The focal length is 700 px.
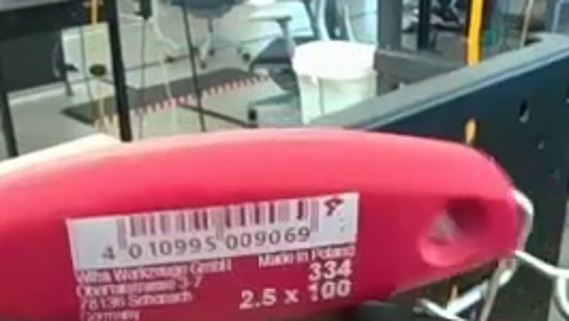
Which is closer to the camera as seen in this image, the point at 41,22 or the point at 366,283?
the point at 366,283

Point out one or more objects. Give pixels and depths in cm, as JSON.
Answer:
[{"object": "peg board", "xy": [516, 144], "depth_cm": 20.7}, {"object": "red T-handle key", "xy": [225, 251], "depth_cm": 8.5}]

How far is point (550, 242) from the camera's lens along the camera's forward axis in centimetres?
23.8

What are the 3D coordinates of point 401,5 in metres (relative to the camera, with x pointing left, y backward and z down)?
(-0.410, -2.665, -0.560)

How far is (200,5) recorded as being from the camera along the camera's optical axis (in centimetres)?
414.1

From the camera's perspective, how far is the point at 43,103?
11.859ft

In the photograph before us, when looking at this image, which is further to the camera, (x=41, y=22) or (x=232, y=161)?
(x=41, y=22)

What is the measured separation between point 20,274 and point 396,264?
0.157 feet

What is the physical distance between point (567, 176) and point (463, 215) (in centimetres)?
15.5

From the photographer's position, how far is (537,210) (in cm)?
22.7

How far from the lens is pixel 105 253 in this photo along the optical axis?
0.269ft

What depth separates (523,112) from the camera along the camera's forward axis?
20.8 cm

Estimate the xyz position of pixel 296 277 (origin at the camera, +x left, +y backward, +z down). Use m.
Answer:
(-0.001, -0.088, 0.015)

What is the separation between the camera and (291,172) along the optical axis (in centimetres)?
8.6

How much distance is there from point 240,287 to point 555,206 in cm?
17.3

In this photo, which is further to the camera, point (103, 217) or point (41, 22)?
point (41, 22)

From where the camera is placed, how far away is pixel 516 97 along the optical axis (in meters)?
0.201
